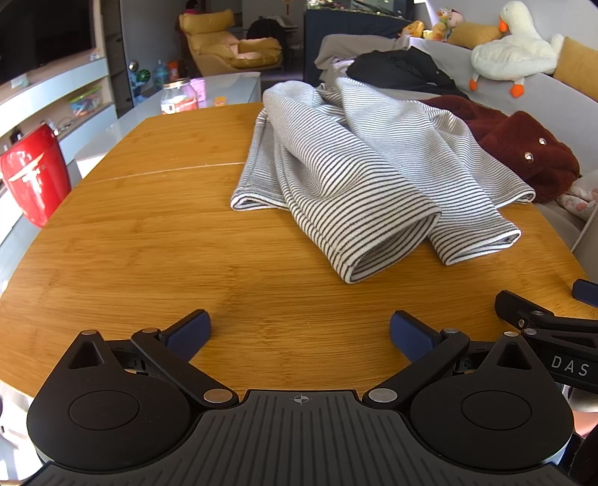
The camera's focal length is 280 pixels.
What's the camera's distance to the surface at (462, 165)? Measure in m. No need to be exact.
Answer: The camera is 0.25 m from the surface at (462, 165).
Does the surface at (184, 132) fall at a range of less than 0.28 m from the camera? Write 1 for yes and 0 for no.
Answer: 0
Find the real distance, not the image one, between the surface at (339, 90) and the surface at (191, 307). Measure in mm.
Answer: Somewhere around 352 mm.
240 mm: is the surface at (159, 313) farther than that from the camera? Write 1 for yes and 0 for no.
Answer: 0
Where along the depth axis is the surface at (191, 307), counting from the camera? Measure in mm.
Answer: 164 mm or so.
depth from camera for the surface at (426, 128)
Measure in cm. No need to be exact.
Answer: Around 32 cm.
